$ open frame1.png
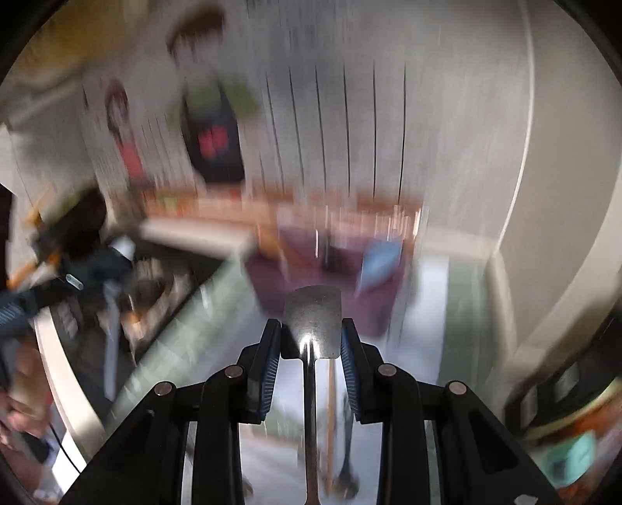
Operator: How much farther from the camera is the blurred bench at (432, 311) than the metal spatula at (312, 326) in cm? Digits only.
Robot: 19.2
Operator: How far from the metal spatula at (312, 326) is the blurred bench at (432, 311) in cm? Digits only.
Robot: 26.2
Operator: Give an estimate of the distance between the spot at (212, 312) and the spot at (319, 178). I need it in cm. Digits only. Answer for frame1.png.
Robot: 27.9
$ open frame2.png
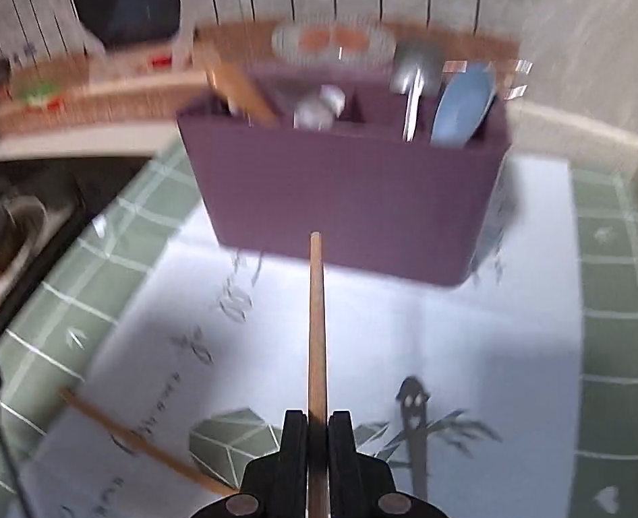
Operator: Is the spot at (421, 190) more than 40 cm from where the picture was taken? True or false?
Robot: False.
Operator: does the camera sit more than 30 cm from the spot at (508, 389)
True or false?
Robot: False.
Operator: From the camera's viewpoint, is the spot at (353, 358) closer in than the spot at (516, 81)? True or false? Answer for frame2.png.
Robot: True.
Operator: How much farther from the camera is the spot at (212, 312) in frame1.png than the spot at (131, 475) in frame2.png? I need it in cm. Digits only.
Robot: 16.4
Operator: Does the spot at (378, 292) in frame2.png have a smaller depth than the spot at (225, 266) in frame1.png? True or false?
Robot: True.
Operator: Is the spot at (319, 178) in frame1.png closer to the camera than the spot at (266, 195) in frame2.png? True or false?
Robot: False.
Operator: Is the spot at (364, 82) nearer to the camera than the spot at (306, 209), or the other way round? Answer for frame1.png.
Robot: spot at (364, 82)
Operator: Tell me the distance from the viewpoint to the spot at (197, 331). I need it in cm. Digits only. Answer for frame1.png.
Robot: 32.6
